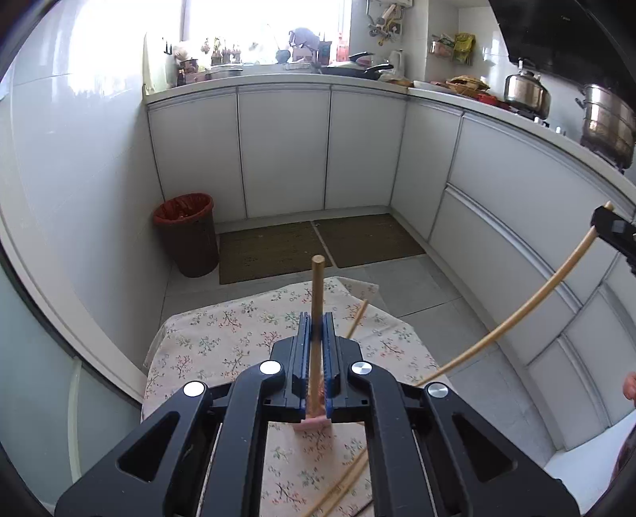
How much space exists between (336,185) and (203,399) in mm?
1239

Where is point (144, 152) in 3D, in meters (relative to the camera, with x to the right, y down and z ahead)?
(-0.704, -0.437, 0.739)

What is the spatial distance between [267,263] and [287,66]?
1171 millimetres

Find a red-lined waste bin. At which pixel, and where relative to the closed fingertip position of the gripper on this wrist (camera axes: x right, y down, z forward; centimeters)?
(187, 234), offset (-49.9, -13.3, 70.9)

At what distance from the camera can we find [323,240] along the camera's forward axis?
4.024ft

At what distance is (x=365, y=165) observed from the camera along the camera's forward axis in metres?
1.176

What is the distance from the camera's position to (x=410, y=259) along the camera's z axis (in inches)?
44.85

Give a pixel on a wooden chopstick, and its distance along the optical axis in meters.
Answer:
(318, 286), 0.115 meters

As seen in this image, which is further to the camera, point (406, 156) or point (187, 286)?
point (406, 156)

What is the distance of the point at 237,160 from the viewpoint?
987 millimetres

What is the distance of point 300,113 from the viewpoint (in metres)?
0.925

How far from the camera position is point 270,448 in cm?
32.1

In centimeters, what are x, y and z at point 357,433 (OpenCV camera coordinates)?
(6.9, 30.5, 34.9)

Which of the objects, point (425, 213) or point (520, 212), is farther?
point (425, 213)

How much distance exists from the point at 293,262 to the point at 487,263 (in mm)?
813

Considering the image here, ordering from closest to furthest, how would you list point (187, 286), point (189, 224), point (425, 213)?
point (189, 224), point (187, 286), point (425, 213)

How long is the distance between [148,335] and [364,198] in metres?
1.224

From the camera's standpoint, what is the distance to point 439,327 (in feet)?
2.746

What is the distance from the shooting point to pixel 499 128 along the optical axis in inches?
22.00

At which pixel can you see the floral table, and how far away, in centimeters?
(223, 343), 47.5 centimeters
